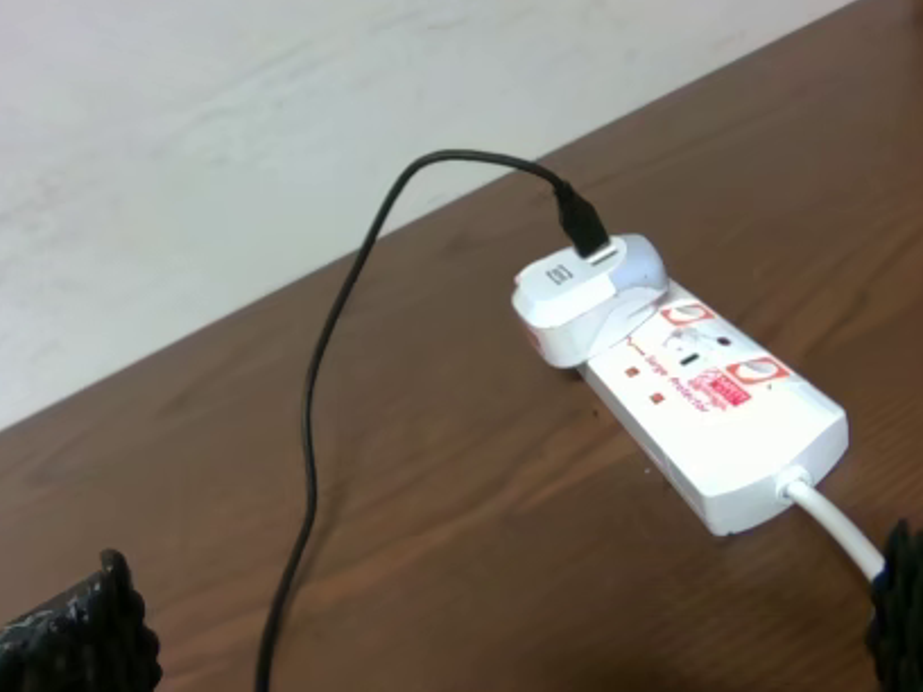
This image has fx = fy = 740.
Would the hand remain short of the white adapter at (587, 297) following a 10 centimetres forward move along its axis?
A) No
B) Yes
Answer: B
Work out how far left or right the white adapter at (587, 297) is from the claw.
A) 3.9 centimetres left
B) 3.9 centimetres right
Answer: B
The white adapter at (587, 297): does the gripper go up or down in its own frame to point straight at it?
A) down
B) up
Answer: A
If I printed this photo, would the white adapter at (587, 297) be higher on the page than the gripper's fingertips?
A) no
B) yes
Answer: B
